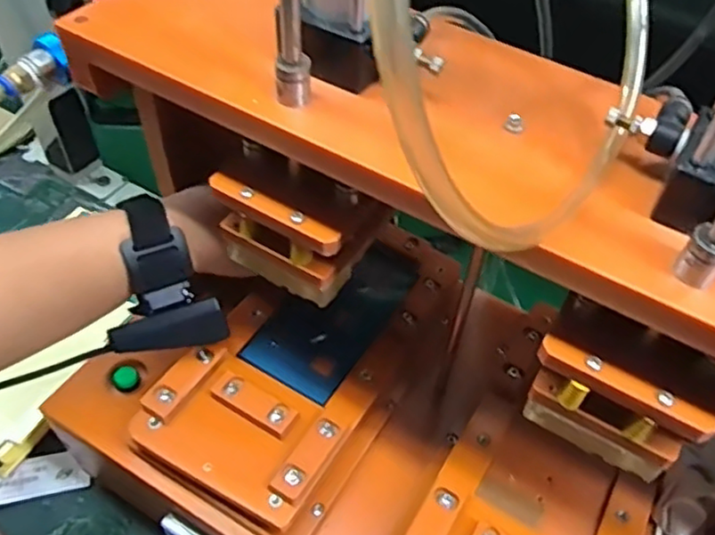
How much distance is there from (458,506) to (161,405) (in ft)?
0.625

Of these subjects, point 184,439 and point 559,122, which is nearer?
point 559,122

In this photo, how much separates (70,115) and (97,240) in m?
0.395

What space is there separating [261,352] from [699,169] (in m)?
0.304

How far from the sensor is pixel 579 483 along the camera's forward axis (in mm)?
395

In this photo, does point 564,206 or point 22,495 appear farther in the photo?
point 22,495

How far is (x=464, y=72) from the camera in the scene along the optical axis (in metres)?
0.304

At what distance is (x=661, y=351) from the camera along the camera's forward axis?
0.269 metres

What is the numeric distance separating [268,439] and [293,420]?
0.061 ft

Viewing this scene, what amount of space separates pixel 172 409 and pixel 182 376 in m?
0.024

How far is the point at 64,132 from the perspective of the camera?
0.716 m

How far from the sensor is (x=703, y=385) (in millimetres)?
263

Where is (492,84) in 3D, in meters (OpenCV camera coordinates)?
(0.063, -0.086, 0.302)

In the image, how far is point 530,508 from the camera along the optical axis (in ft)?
1.257

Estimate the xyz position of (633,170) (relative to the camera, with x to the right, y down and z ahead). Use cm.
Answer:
(11.8, -4.1, 27.2)

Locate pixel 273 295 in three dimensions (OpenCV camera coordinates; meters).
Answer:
(-0.060, 0.020, 0.478)

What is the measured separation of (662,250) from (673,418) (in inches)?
2.67

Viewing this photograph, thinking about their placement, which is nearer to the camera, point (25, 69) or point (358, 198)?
point (358, 198)

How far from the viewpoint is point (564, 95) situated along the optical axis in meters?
0.302

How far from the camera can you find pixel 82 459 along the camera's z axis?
0.549m

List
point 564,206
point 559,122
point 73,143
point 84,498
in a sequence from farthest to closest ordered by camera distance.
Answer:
point 73,143, point 84,498, point 559,122, point 564,206

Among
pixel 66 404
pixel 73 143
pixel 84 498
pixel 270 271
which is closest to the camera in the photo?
pixel 270 271

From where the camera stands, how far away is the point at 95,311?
400mm
